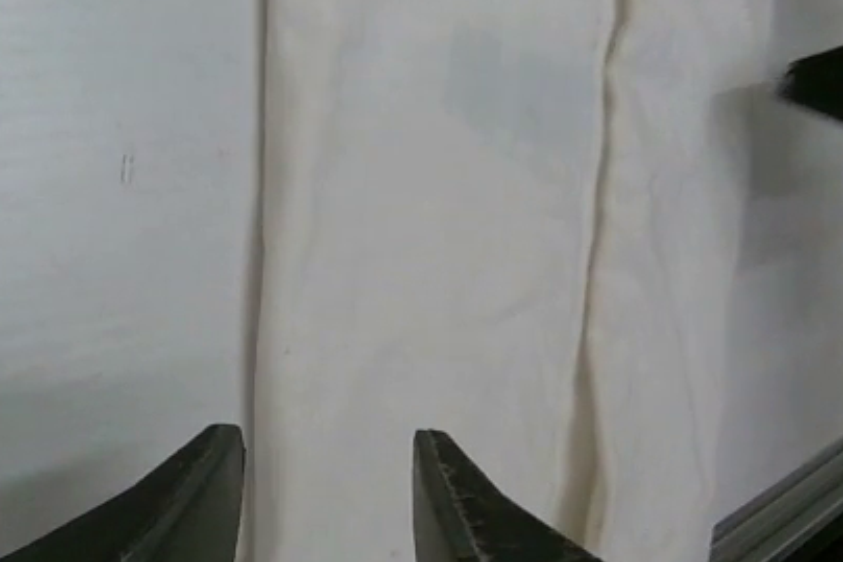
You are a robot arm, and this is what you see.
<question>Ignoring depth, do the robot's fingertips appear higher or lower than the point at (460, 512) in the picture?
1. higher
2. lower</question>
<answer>1</answer>
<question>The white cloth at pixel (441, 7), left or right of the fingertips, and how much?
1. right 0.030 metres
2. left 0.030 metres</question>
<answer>1</answer>
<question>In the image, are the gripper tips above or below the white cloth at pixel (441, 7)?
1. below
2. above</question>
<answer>1</answer>
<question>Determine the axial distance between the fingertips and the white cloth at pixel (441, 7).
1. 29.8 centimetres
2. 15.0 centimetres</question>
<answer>2</answer>
